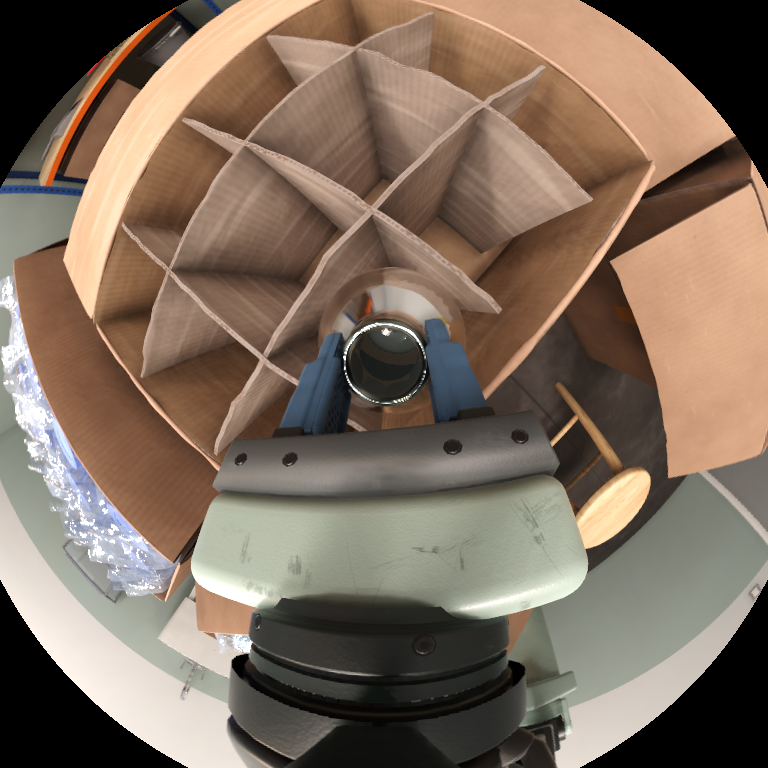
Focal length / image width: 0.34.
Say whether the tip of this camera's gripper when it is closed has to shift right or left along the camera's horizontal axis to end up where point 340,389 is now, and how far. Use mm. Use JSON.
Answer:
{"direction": "left", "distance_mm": 24}

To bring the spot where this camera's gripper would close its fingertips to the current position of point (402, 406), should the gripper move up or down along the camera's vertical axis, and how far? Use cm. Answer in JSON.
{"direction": "down", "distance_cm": 3.9}

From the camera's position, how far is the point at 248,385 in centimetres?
18.3

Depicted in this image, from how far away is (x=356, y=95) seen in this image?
139 mm

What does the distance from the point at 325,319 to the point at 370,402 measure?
7.6 cm

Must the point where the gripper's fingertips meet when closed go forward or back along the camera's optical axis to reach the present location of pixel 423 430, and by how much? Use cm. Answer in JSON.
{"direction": "back", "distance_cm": 8.5}

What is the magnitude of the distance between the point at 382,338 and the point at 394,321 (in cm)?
29.9

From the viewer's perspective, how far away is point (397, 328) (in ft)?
0.409

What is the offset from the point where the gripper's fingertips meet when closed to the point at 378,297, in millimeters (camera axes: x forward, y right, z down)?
(7, -5, -32)

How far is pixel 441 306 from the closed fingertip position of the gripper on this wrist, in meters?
0.048

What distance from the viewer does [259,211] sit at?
20.2 cm

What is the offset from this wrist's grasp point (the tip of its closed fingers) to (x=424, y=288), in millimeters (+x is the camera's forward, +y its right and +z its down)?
(10, 25, -41)

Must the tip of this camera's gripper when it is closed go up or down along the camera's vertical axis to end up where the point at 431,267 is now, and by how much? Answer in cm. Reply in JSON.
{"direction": "up", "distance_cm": 6.4}

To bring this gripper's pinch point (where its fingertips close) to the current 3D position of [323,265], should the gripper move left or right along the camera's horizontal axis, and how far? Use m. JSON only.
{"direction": "left", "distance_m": 0.039}

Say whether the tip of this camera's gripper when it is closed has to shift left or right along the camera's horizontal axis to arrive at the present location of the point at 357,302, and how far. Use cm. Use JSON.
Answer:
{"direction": "left", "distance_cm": 1.9}

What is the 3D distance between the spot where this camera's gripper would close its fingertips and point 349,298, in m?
0.044

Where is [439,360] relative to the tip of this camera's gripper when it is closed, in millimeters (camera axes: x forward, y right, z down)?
(-45, 22, 13)

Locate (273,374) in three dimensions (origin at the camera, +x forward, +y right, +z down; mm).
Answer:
(233, -106, -9)

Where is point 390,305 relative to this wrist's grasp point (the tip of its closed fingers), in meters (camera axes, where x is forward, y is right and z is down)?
(0.004, 0.003, -0.026)

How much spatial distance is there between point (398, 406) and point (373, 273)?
96mm
